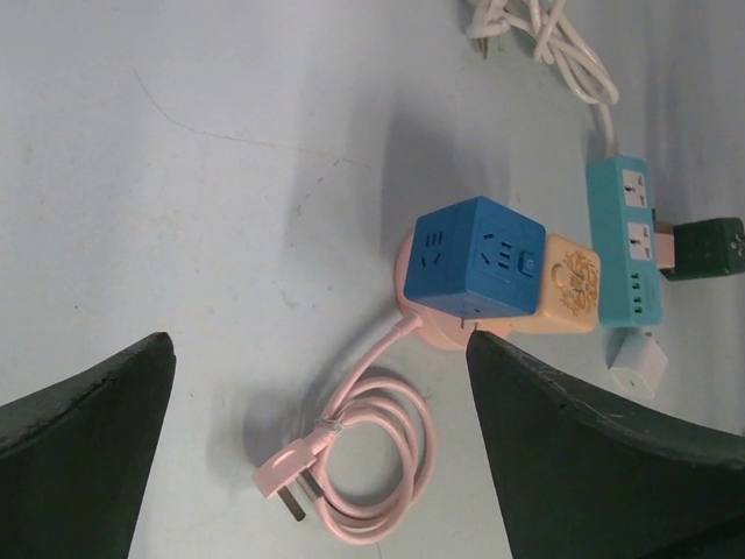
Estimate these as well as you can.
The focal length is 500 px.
If the arm on the image's right takes whichever of the two is further right, which does it take, the blue cube at (477, 249) or the teal power strip? the teal power strip
In the image, which direction should the blue cube at (477, 249) be nudged to increase its distance from the teal power strip, left or right? left
Towing the teal power strip and the blue cube at (477, 249) away from the lens together, is the teal power strip the trailing one? no
